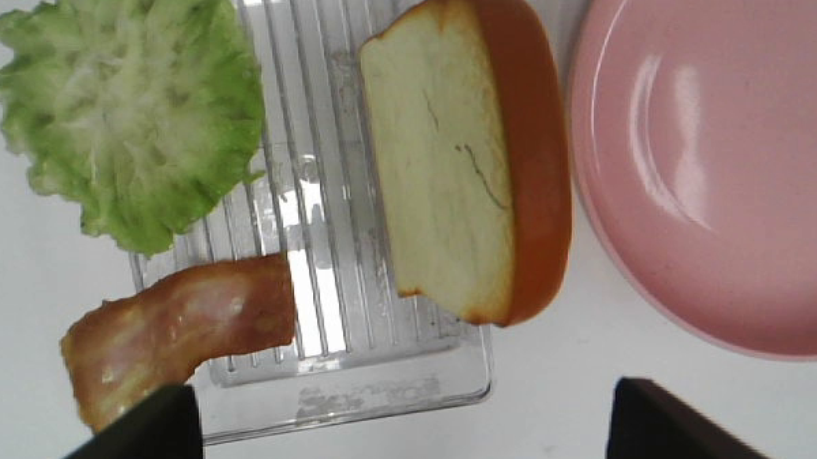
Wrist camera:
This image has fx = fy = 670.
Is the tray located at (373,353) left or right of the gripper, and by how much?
Left 11 mm

